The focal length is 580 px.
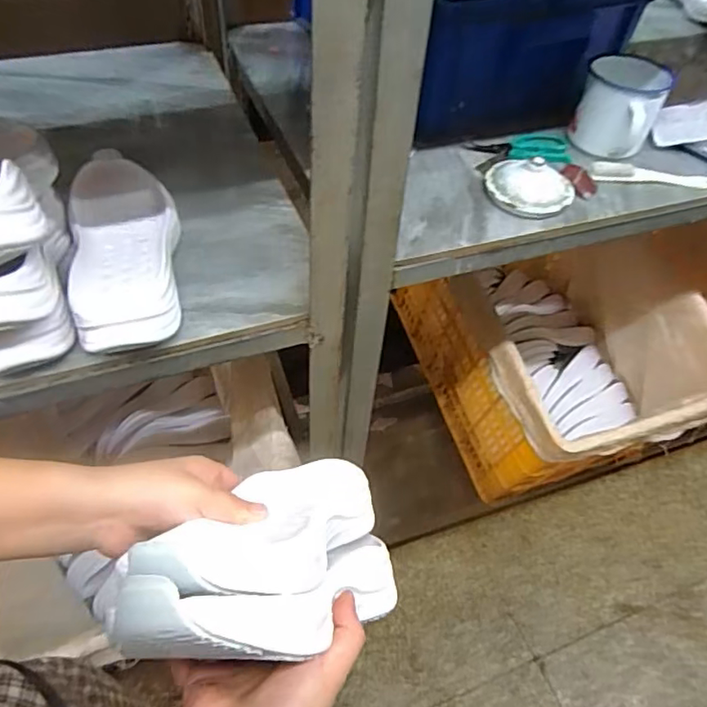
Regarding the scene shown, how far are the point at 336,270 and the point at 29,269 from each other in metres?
0.255

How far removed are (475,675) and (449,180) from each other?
1.041 metres

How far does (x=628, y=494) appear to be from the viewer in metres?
1.537

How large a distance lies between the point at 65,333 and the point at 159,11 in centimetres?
131.0

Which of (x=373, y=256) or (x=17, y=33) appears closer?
(x=373, y=256)

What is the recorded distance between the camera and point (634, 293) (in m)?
1.629

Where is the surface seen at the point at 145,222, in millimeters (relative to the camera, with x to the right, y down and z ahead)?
(-220, -139, 611)

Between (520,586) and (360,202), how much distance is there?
3.753ft

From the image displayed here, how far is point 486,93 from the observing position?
77.9 cm

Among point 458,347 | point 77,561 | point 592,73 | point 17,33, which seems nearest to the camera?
point 592,73

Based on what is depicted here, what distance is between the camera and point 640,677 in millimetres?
1261

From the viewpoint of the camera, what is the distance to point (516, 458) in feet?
3.873

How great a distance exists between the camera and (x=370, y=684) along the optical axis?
1216 millimetres

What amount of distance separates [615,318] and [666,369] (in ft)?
1.042

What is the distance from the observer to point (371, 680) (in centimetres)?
122.3

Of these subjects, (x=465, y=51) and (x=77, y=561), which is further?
(x=77, y=561)

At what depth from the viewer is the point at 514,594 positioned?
4.443 ft

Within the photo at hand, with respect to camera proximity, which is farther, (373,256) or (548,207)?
(548,207)

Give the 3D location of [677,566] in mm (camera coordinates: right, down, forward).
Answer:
(797, 524, 1432)

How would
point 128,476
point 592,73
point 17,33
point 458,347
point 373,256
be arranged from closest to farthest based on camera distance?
1. point 128,476
2. point 373,256
3. point 592,73
4. point 458,347
5. point 17,33

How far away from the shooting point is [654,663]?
4.210ft

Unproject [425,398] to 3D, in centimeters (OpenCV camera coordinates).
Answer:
(20.0, 12.5, 161.8)

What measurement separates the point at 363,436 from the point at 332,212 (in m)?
0.340
